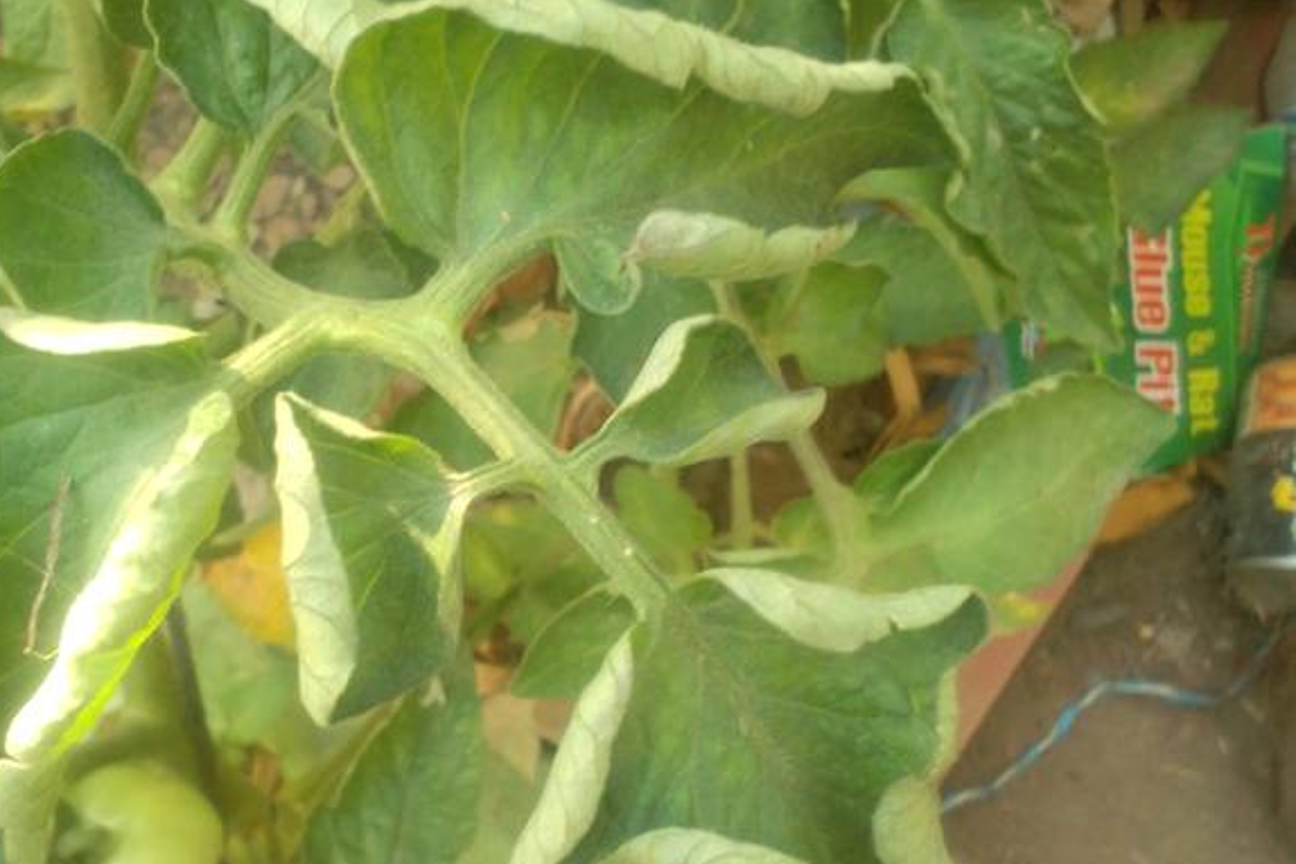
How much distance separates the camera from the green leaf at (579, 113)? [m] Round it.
0.50m
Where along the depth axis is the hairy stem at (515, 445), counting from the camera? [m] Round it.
0.50m
